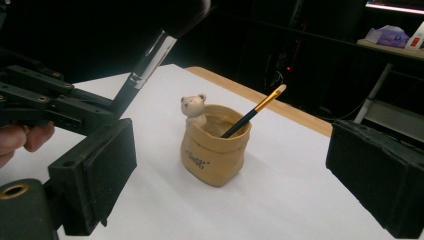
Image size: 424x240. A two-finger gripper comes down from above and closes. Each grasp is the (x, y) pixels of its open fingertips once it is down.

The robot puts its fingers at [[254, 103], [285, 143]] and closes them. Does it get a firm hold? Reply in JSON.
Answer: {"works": false, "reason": "off_balance"}

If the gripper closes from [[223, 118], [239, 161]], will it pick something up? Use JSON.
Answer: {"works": true}

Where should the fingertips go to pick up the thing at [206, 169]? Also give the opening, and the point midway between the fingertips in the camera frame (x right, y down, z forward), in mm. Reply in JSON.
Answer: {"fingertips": [[182, 131], [210, 113]], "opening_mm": 52, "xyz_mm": [-16, 2, 254]}

